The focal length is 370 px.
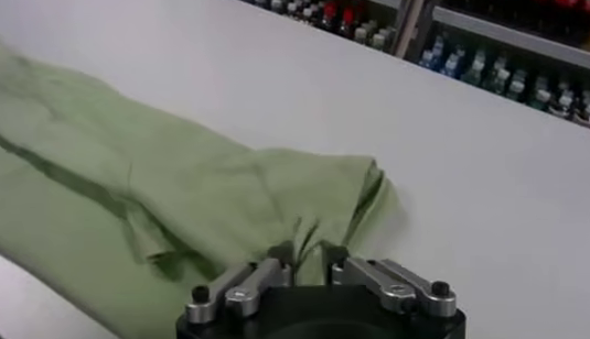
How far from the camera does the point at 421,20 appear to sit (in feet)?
3.86

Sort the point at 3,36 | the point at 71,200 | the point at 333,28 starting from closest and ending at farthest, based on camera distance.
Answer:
1. the point at 71,200
2. the point at 3,36
3. the point at 333,28

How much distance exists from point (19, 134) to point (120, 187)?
0.13 m

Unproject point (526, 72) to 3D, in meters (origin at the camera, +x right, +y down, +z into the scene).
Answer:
(0.817, -0.344, 1.274)

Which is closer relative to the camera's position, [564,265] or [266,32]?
[564,265]

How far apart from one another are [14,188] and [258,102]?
0.25m

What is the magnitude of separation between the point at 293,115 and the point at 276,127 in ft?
0.11

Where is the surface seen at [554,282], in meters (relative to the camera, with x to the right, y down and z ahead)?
(0.219, 0.095, 0.302)

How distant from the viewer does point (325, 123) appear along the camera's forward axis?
0.42 metres

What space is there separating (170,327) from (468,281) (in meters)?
0.23

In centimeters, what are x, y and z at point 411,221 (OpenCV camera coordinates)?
(10.6, 4.8, 33.0)

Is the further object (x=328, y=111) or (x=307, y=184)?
(x=328, y=111)

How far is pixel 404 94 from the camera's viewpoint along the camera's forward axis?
51.1 cm

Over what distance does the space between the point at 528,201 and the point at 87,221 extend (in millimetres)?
415

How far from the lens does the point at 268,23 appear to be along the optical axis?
629 mm

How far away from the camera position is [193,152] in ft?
1.12

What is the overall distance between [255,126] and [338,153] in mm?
96

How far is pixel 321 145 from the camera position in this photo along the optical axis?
1.288ft

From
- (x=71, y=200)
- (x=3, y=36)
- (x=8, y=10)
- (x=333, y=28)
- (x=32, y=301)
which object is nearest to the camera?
(x=32, y=301)

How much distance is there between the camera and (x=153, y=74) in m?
0.45

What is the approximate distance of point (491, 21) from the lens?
3.607 feet

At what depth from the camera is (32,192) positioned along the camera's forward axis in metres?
0.30
